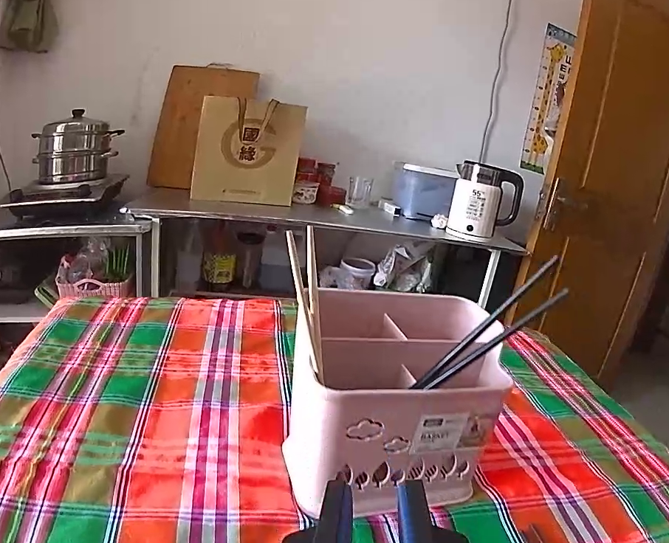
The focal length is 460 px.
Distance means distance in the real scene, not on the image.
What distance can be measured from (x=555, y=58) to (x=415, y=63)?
0.636 meters

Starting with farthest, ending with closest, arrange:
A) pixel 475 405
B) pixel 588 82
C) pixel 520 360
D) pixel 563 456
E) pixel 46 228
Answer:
pixel 588 82 → pixel 46 228 → pixel 520 360 → pixel 563 456 → pixel 475 405

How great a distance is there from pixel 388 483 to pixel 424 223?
1235mm

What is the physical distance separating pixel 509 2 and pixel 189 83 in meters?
1.248

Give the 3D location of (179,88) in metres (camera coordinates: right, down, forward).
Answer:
(-0.531, -0.651, 1.419)

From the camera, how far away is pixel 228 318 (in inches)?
22.79

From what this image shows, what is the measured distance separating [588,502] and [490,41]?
172.9cm

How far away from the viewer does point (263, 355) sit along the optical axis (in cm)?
50.6

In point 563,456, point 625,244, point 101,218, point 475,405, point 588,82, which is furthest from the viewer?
point 625,244

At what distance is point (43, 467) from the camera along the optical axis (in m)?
0.279

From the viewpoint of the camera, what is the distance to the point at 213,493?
290mm

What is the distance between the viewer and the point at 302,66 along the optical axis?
1.508m

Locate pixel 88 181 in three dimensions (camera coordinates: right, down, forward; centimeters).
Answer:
(-71.3, -29.9, 117.5)

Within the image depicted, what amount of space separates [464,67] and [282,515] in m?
1.716

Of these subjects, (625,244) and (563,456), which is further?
(625,244)

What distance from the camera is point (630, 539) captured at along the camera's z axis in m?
0.275

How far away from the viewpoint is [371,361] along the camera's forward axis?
309mm

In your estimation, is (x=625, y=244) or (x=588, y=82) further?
(x=625, y=244)

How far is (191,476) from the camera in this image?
0.993ft

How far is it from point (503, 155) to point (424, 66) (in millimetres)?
485

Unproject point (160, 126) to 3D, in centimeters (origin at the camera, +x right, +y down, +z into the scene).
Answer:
(-59.3, -52.2, 143.2)

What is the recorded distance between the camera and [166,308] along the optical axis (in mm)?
581

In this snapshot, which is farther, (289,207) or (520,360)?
(289,207)
